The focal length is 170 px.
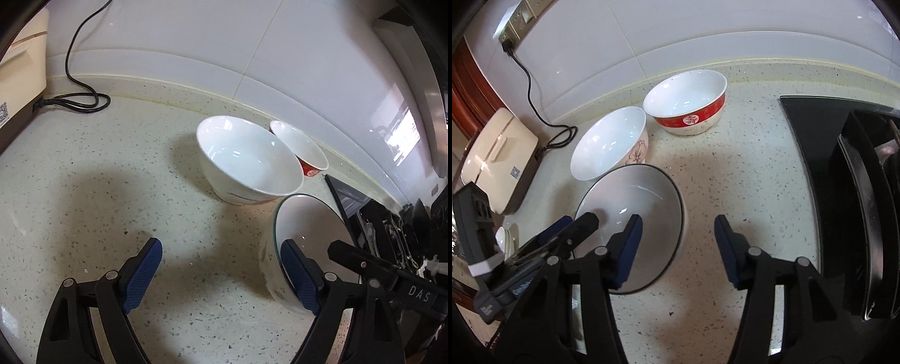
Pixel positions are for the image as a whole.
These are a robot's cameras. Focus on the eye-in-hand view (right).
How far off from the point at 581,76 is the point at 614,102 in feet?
0.336

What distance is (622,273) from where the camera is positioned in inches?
2.70

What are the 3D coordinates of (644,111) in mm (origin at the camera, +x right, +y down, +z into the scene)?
(-41, -75, 193)

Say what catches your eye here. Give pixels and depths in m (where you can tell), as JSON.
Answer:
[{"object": "white flower-painted bowl", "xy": [608, 145], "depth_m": 0.233}, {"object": "dark-rimmed grey bowl", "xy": [656, 220]}, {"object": "red-banded bowl", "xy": [687, 103], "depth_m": 0.239}]

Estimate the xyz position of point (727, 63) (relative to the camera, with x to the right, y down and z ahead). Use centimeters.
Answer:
(8.5, -19.3, 24.5)

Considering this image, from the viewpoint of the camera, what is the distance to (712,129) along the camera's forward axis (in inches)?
8.86

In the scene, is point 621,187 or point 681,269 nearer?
point 681,269

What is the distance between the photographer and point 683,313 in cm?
11.7

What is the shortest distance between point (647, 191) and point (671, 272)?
0.081m

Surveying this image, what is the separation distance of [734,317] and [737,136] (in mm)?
199

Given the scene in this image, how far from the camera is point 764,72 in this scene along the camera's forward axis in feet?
0.771

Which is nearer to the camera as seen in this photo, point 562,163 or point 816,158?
point 816,158

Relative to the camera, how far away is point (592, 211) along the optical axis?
15.3 centimetres

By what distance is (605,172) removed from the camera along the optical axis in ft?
0.527

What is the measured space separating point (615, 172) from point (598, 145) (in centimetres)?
9.4

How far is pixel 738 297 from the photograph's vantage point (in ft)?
0.367

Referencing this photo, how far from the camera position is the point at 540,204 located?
0.898ft
